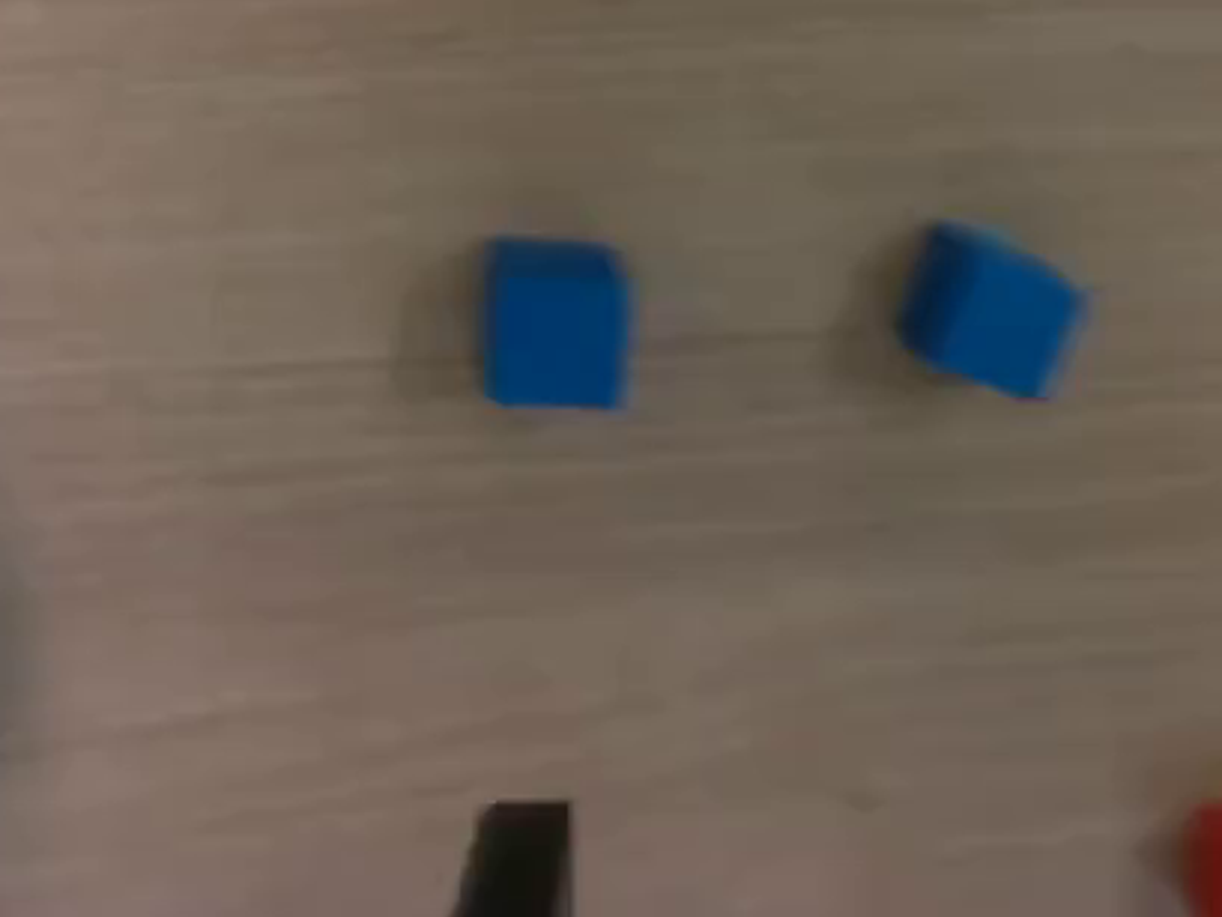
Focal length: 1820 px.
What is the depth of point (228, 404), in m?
0.355
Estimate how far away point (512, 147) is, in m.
0.355
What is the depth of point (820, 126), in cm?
36.6
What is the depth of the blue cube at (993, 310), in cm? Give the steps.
Physical size ≈ 3.4 cm
Edge pixels: (914, 282), (1071, 339)
Size in the image = √((1071 - 914)² + (339 - 282)²) = 167 px
Depth = focal length · physical size / size in the image = 1820 · 3.4 / 167 = 37.1 cm
